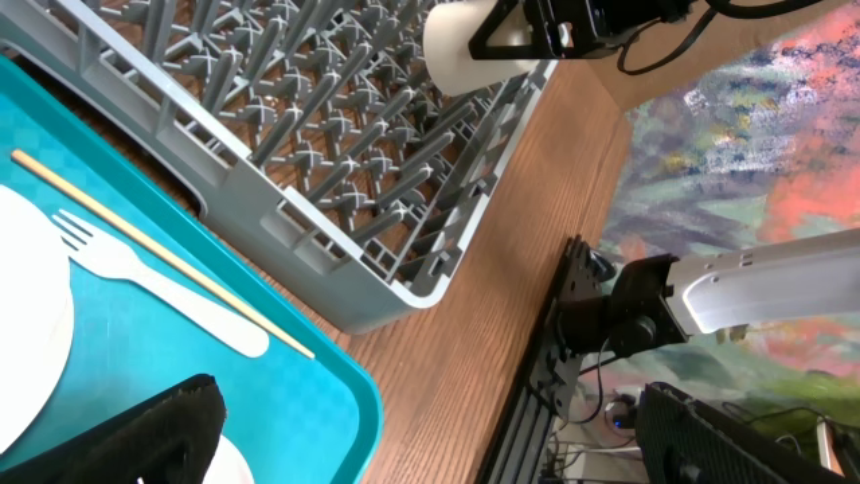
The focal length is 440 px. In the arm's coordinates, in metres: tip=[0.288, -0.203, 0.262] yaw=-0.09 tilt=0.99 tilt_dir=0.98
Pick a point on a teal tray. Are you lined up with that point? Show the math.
Teal tray: pixel (303, 428)
Where the gripper would land if lowered straight down: (197, 402)
Error right in the image ~ 0.078 m
Error up in the image ~ -0.016 m
Image right, in the arm's axes = (cos(yaw), sin(yaw)) = (cos(-0.09), sin(-0.09)) = (0.996, -0.090)
Image up, in the arm's axes = (-sin(yaw), cos(yaw)) = (0.090, 0.996)
Move = error right * image right + error up * image up = 0.078 * (0.996, -0.090) + (-0.016) * (0.090, 0.996) = (0.076, -0.023) m
New position = tip + move = (0.288, -0.203) + (0.076, -0.023) = (0.364, -0.226) m
Distance to move = sqrt(0.076**2 + (-0.023)**2) = 0.079 m
Lined up (within 0.02 m)? 0.079 >= 0.02, so no
